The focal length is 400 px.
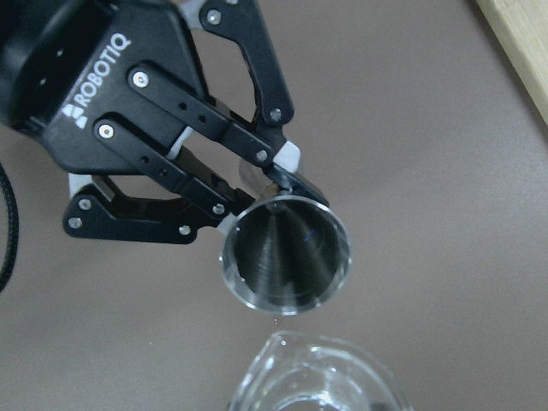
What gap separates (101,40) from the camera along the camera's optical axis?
0.141 metres

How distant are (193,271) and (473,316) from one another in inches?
9.84

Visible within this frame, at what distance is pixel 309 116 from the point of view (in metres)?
0.345

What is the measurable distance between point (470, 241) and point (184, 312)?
0.852 ft

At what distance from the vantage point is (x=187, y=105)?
14.9 cm

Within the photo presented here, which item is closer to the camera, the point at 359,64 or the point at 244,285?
the point at 244,285

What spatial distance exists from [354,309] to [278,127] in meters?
0.235

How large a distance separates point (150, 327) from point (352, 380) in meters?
0.186

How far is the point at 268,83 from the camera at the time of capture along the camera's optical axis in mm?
153

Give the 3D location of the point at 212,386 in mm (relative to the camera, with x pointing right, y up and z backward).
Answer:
(-56, -165, -357)

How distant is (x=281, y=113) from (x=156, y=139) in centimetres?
5.0

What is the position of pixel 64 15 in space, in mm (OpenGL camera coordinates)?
(-66, 59, -123)

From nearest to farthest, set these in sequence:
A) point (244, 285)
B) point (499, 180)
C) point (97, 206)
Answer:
point (244, 285)
point (97, 206)
point (499, 180)

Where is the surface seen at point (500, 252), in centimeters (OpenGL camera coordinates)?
(19.6, -4.2, -34.4)

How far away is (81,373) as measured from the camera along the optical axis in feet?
1.185

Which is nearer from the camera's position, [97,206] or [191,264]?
[97,206]

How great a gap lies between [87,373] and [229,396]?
13.2cm

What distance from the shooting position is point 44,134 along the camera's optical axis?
0.151 m

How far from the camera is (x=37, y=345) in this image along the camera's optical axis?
0.362 metres

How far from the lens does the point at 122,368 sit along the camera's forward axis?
1.180ft

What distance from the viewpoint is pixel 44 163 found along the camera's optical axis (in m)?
0.355

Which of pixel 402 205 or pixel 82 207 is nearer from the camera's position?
pixel 82 207

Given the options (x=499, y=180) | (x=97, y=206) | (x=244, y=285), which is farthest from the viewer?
(x=499, y=180)
